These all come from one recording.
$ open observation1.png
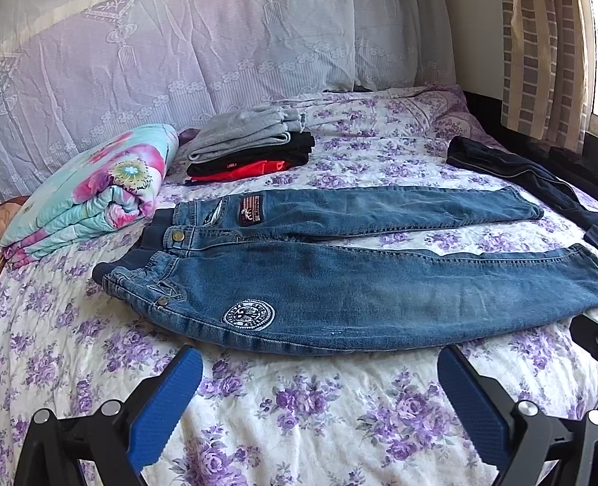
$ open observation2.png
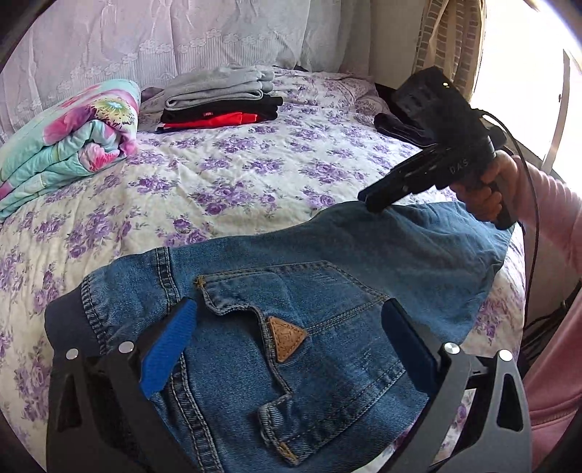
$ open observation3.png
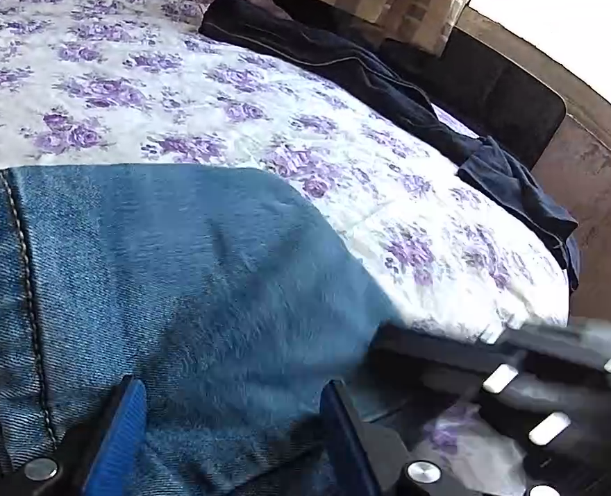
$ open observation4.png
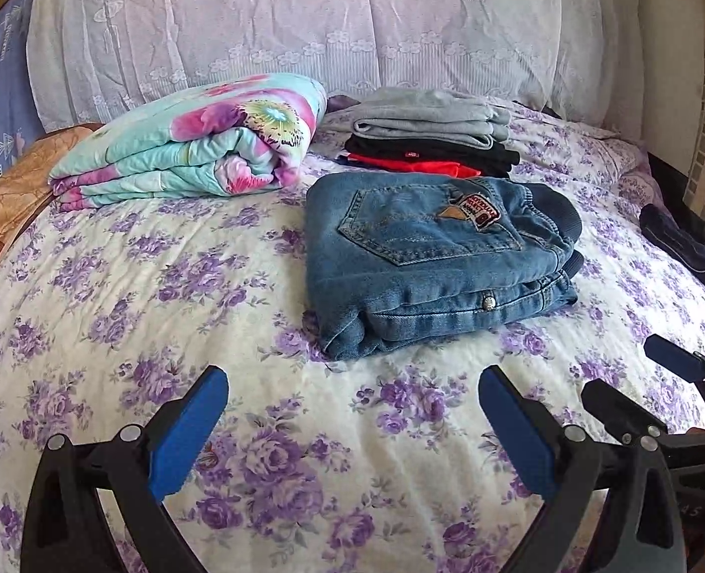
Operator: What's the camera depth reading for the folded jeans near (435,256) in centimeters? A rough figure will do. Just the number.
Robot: 20
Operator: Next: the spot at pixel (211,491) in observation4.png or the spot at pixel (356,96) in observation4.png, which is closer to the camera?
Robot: spot at pixel (211,491) in observation4.png
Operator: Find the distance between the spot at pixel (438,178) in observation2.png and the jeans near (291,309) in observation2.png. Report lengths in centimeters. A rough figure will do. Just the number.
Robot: 15
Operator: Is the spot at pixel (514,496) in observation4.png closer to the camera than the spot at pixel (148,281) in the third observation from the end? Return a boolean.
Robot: False
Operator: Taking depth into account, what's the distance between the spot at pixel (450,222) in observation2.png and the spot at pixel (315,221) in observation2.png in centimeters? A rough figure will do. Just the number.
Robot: 21
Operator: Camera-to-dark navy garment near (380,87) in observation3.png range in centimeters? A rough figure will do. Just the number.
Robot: 54
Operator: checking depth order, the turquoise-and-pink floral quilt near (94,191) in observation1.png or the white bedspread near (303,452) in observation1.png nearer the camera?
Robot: white bedspread
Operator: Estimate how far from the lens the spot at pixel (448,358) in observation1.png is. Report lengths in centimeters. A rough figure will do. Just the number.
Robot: 9
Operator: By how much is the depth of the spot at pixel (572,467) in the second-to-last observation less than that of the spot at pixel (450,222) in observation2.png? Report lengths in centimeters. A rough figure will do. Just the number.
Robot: 15
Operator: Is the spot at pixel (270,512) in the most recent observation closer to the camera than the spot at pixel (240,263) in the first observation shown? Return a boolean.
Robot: True
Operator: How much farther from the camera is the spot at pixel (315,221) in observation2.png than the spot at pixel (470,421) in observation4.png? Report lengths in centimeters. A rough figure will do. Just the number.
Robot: 4
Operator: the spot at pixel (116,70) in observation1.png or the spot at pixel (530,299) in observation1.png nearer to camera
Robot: spot at pixel (530,299) in observation1.png
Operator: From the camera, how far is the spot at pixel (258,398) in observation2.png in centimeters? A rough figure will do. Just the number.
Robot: 8
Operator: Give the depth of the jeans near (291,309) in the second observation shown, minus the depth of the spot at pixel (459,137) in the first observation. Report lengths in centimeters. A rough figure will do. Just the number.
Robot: -52
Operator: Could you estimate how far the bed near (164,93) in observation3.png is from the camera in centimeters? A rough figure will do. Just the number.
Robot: 31
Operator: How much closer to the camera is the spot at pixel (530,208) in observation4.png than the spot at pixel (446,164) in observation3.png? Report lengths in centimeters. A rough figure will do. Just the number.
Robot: 22
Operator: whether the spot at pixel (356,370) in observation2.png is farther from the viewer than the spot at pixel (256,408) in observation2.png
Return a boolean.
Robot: True
